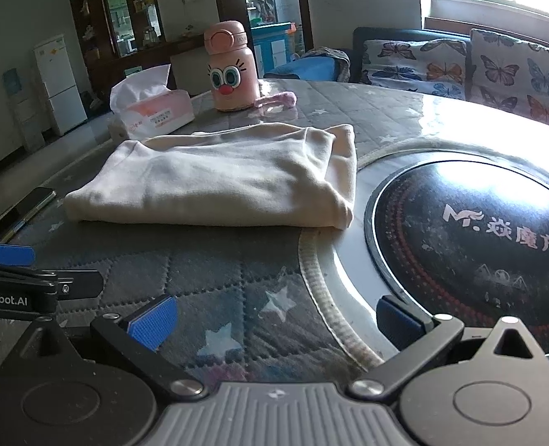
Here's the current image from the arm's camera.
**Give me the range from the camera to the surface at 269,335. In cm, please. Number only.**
16.3

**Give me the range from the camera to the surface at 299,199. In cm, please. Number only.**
22.5

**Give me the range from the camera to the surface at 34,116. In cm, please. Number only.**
314.2

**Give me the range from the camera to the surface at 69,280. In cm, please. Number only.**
15.6

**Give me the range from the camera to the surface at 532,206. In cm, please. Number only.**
20.7

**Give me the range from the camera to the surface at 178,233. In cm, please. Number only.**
24.6

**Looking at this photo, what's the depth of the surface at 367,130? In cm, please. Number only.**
36.0

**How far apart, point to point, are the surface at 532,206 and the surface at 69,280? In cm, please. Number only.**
36.8

